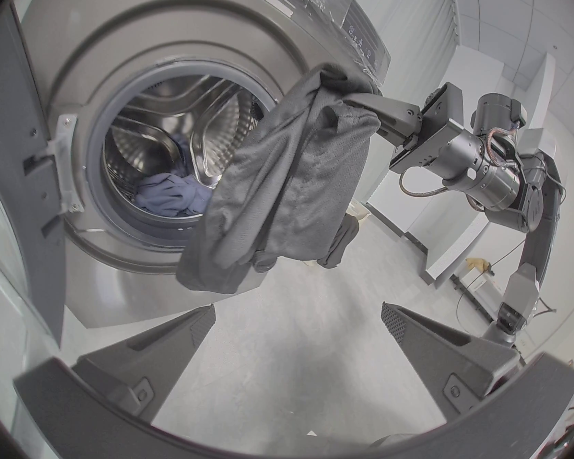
Question: Could you estimate how far the hanging cloth seen at (293, 208) is from the camera?
[1] 102 mm
[2] 234 mm
[3] 154 mm
[4] 354 mm
Answer: 3

Question: Which is closest to the camera between the surface at (224, 191) and the surface at (150, 319)?
[1] the surface at (224, 191)
[2] the surface at (150, 319)
Answer: 1

Question: Need the closer of the drum seen at (142, 149) and the surface at (274, 86) to the camera.
[1] the surface at (274, 86)
[2] the drum seen at (142, 149)
Answer: 1

Question: Where along the depth axis is the surface at (346, 169), counting from the camera?
[1] 209 mm
[2] 99 mm
[3] 68 mm
[4] 144 mm
Answer: 4

Question: Is the surface at (404, 118) more than 200 mm from where the picture was taken?
[1] No
[2] Yes
Answer: 1

Question: What depth would a depth sensor at the camera report for the surface at (414, 211)?
[1] 2071 mm
[2] 1187 mm
[3] 390 mm
[4] 681 mm
Answer: 1

